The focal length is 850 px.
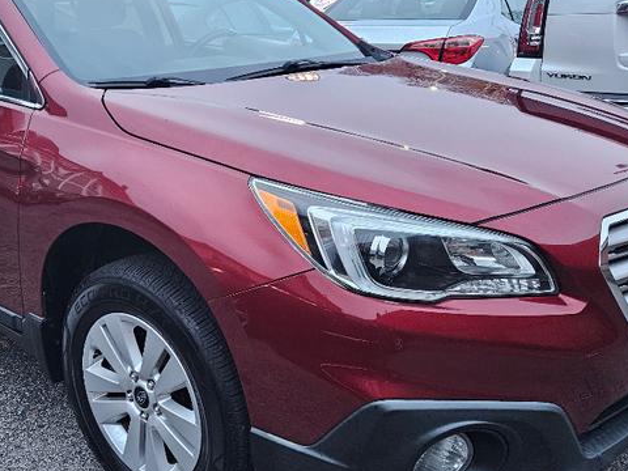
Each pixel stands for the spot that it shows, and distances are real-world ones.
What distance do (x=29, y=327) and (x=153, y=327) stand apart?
0.69 metres

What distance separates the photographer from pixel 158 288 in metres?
2.17

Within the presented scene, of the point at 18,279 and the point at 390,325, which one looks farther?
the point at 18,279

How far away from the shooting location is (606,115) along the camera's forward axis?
2.85 m

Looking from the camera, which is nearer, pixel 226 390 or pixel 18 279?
pixel 226 390

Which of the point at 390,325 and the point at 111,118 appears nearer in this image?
the point at 390,325

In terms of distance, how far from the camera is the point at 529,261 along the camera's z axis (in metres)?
1.94

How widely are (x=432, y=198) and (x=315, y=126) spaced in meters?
0.45

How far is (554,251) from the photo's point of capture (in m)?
1.95

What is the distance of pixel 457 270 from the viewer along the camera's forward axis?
1915 millimetres

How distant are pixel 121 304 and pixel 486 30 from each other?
558cm

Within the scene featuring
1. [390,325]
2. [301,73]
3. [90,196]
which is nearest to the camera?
[390,325]

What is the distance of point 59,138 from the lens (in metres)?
2.41

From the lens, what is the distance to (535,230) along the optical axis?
1.95m

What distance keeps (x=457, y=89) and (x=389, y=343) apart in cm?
127

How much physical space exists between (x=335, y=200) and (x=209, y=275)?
1.16 feet

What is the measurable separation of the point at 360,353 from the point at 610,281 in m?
0.61

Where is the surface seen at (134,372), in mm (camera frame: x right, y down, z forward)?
(-504, 384, 2329)

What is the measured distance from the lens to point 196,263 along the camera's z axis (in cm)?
205

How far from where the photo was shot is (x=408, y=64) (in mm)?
3360

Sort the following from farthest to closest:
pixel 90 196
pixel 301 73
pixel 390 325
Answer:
pixel 301 73 > pixel 90 196 > pixel 390 325

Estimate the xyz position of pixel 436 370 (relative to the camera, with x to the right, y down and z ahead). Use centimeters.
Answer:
(26, 29, 187)

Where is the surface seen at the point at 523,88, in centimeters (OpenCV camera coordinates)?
(72, -51, 309)
